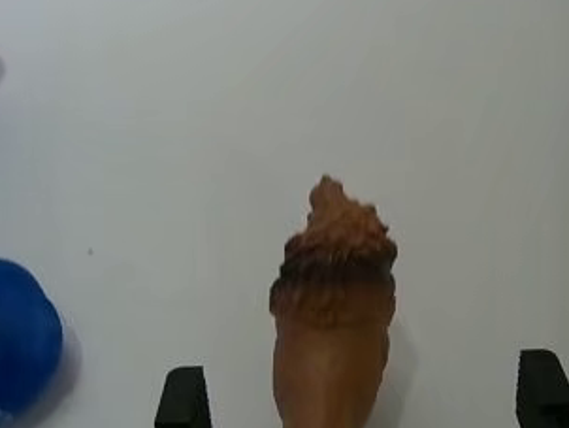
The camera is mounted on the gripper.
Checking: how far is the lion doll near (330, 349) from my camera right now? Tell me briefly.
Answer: The lion doll near (330, 349) sits 18.3 cm from the camera.
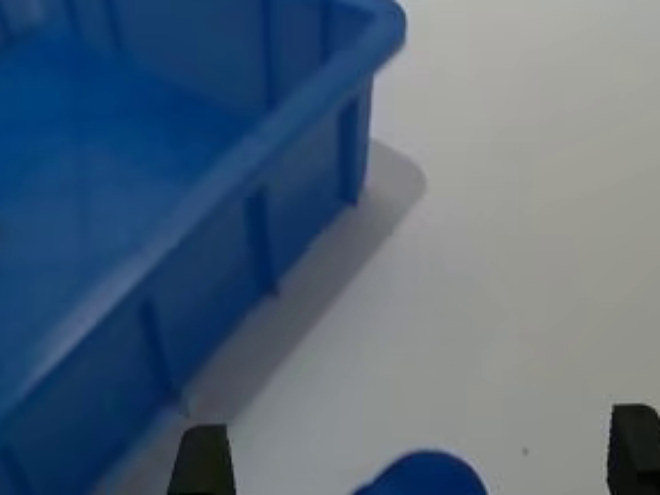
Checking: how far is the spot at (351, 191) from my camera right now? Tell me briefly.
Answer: The spot at (351, 191) sits 30.6 cm from the camera.
